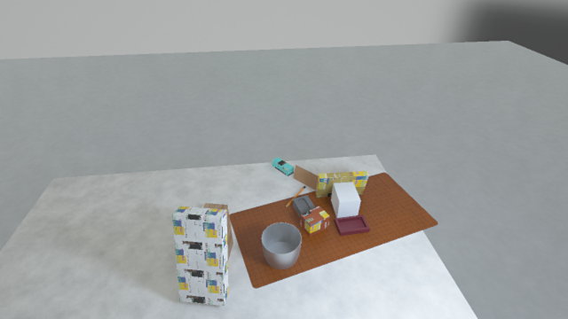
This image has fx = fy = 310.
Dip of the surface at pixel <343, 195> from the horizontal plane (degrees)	0
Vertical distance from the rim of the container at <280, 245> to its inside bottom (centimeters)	7.9
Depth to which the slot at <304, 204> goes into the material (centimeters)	0.9
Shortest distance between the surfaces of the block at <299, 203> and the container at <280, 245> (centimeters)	9.9
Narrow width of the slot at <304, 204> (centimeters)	2.6
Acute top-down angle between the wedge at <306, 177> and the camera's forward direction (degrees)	50
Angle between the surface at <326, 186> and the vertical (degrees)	12
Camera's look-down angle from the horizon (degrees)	37
